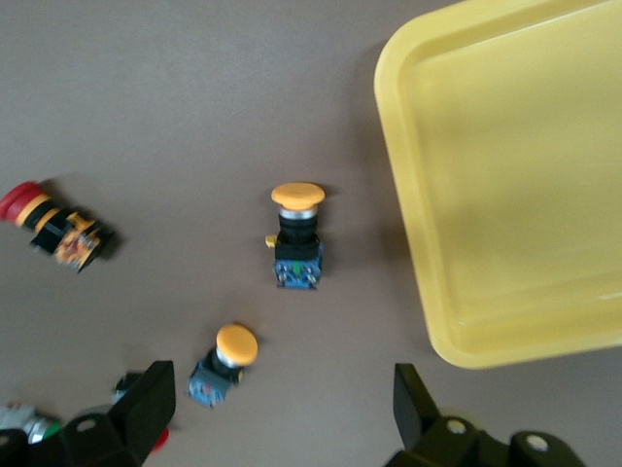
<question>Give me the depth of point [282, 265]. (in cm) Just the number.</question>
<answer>29.2</answer>
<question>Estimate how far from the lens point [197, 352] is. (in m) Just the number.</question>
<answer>0.366</answer>
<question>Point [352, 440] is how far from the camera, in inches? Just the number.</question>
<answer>15.4</answer>
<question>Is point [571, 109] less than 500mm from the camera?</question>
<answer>Yep.</answer>
